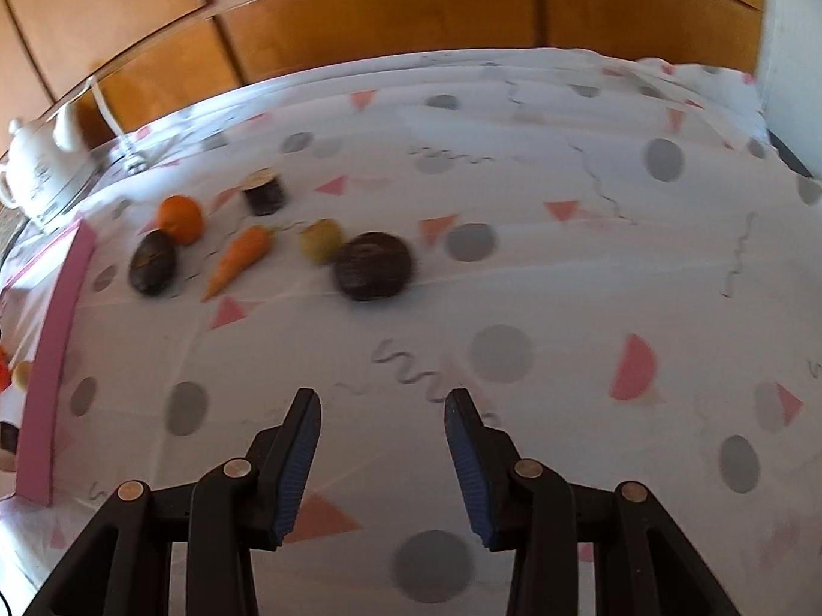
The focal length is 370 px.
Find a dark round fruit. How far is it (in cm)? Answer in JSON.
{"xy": [375, 263], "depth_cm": 18.6}
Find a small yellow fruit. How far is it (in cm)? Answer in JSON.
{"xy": [321, 239], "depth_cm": 21.1}
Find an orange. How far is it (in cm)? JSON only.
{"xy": [178, 215], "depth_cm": 24.3}
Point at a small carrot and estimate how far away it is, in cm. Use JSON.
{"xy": [251, 247], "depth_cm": 22.6}
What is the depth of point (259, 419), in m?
0.166
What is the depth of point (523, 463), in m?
0.075
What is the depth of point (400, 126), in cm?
29.7
